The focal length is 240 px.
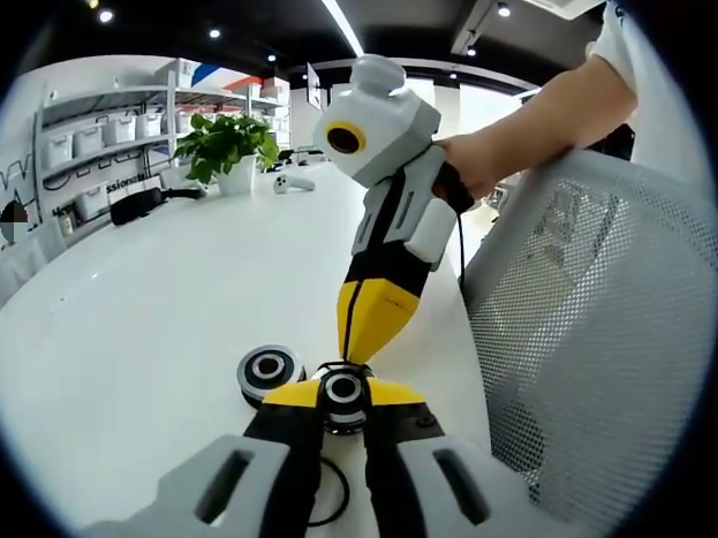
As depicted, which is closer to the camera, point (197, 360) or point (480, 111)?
point (197, 360)

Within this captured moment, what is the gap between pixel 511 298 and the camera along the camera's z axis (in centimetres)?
19.7

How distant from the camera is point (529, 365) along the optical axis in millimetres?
152

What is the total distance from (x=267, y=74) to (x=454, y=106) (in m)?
4.143

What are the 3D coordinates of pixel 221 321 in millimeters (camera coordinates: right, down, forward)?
(-123, 48, 190)

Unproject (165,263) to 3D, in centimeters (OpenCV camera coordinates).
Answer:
(-29.8, -0.9, 28.8)

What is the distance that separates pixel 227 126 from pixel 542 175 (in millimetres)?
805

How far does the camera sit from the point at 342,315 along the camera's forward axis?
14.8cm

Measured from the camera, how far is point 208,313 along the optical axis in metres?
0.198

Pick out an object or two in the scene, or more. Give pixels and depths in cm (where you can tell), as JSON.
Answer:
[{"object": "wheel", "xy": [344, 391], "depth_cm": 12.2}, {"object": "thin black ring", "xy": [329, 497]}]

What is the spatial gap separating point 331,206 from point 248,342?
40.6 centimetres

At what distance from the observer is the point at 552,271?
0.162 metres

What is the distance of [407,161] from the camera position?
158mm

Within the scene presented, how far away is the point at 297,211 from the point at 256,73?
16.062ft

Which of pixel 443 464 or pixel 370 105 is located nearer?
pixel 443 464

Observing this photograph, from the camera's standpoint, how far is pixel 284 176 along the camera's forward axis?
0.680m

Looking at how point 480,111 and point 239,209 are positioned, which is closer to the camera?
point 239,209

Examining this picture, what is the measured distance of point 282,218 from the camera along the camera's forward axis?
45.3 cm
